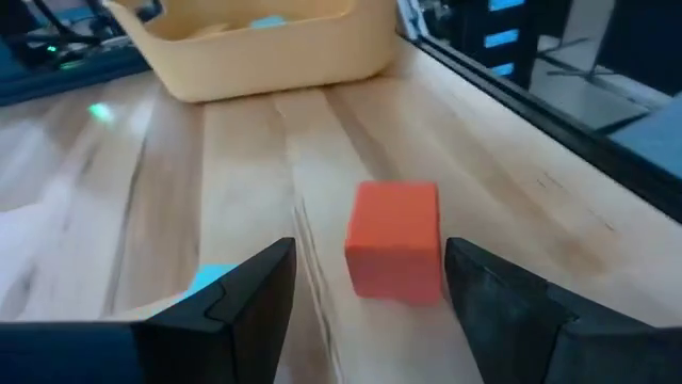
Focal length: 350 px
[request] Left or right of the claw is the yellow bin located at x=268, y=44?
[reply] Left.
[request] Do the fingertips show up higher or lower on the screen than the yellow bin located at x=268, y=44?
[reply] Lower.
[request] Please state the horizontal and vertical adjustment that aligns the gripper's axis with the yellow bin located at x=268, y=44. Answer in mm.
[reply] Left by 62 mm and up by 72 mm.
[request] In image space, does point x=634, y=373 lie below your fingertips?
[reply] Yes.
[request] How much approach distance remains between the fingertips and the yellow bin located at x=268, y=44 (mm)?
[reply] About 158 mm.
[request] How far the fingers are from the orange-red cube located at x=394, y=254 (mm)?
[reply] About 7 mm.
